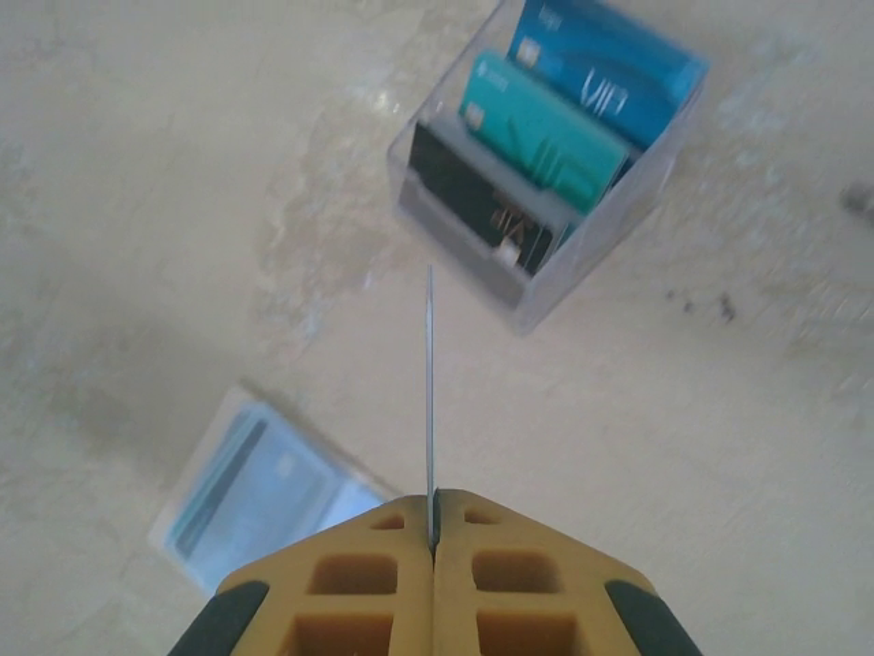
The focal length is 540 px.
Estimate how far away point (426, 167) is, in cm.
26.0
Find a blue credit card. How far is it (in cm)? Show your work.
Location: (541, 135)
Edges: (513, 165), (560, 97)
Span in the image = √((560 − 513)² + (165 − 97)²) = 83 px
Physical span ≈ 3.5 cm
Depth = focal length × physical span / span in the image = 540 × 3.5 / 83 = 22.8 cm
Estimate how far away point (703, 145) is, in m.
0.26
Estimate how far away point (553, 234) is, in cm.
22.6
